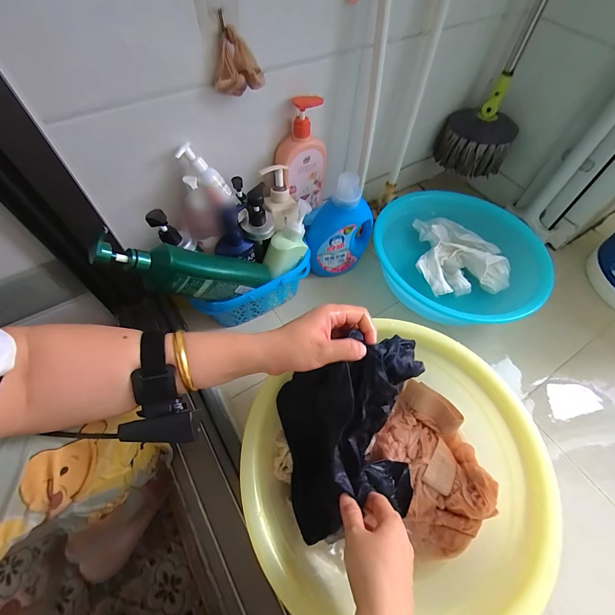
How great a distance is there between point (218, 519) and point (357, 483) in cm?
43.8

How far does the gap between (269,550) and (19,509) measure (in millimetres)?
250

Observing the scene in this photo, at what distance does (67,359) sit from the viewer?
0.259m

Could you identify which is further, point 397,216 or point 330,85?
point 397,216

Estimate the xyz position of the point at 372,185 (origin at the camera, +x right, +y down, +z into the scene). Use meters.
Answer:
(0.174, -0.327, 0.825)

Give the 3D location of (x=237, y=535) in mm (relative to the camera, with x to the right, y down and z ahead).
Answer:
(-144, 467, 633)

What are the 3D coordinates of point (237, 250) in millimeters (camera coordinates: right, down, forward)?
(-127, -104, 561)

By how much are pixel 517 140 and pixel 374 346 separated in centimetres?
75.0

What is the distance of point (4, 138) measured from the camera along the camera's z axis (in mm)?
345

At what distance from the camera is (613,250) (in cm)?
69.8

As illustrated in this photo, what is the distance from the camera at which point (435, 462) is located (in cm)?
46.6

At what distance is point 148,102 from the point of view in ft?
1.343

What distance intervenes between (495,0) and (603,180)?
42.8 centimetres

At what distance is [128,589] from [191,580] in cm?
11.8

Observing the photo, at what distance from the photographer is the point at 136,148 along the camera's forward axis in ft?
1.421

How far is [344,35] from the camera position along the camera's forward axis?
49.4 cm

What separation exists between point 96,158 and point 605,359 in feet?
3.277

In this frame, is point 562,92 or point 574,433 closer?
point 574,433

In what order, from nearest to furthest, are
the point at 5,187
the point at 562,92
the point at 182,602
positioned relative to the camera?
1. the point at 5,187
2. the point at 182,602
3. the point at 562,92

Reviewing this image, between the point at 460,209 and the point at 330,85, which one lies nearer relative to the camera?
the point at 330,85

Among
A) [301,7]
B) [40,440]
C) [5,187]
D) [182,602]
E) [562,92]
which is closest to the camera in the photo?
[40,440]

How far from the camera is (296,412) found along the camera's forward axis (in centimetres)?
40.6

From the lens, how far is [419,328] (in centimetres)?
48.9
